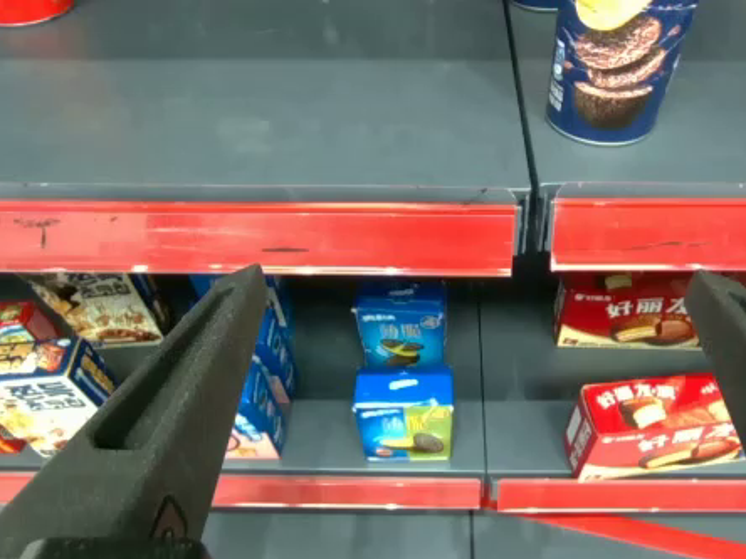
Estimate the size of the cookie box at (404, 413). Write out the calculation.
Actual size ≈ 9.6 cm
Opposite edges: (355, 413), (452, 413)
Size in pixels = 452 - 355 = 97 px
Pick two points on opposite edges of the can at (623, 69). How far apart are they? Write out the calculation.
Actual size ≈ 6.5 cm
Opposite edges: (554, 61), (671, 75)
Size in pixels = √((671 - 554)² + (75 - 61)²) = 118 px
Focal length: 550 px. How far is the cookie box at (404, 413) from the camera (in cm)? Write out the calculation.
Distance = focal length · actual size / size in pixels = 550 · 9.6 / 97 = 54.4 cm
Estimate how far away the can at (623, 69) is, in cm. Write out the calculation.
Distance = focal length · actual size / size in pixels = 550 · 6.5 / 118 = 30.3 cm
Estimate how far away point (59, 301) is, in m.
0.620
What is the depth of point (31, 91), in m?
0.360
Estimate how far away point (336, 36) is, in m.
0.418
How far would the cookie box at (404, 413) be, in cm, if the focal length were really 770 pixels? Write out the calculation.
Distance = focal length · actual size / size in pixels = 770 · 9.6 / 97 = 76.2 cm
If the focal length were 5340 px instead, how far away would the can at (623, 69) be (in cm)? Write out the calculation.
Distance = focal length · actual size / size in pixels = 5340 · 6.5 / 118 = 294.2 cm
